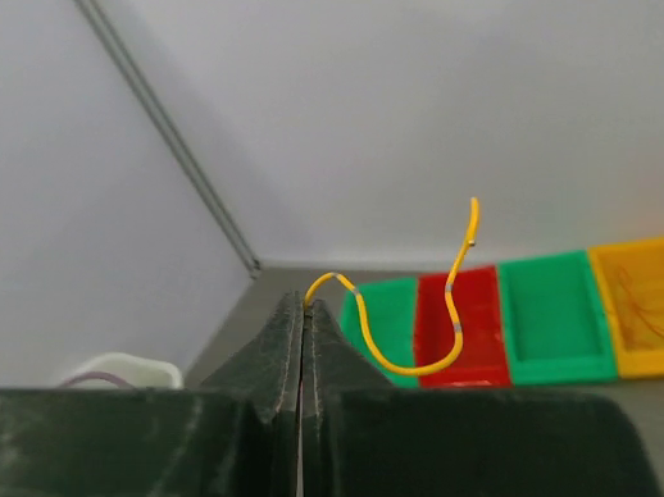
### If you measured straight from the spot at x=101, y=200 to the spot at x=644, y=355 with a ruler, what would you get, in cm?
Somewhere around 85.4 cm.

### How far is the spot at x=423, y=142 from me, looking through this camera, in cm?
It's about 77.9 cm away.

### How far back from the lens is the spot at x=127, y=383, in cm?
I'd estimate 84.0 cm.

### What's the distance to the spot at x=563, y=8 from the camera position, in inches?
That's 22.8 in.

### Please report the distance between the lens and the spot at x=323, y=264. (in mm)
1059 mm.

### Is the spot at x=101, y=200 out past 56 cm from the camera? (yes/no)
yes

